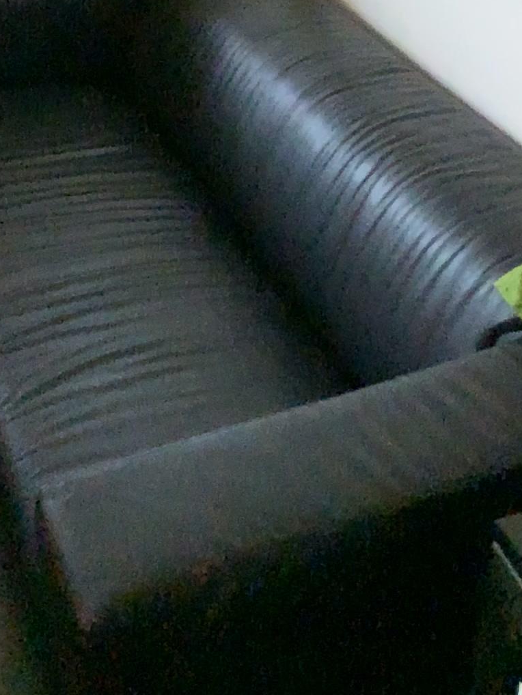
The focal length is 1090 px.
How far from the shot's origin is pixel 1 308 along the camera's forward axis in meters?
1.71

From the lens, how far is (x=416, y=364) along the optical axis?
1507mm

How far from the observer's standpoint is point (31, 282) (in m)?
1.76

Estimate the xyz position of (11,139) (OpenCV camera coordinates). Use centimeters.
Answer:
(-50, -41, 214)

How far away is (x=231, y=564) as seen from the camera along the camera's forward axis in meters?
1.05

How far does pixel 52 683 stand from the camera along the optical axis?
4.87 ft

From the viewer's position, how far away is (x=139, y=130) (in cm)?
223

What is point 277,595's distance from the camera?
1.08 metres

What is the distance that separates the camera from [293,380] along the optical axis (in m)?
1.61

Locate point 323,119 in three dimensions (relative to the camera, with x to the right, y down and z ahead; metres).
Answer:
(0.10, -0.38, 1.76)

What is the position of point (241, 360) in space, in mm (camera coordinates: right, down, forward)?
(-29, 18, 1637)

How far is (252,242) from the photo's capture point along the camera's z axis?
191 cm
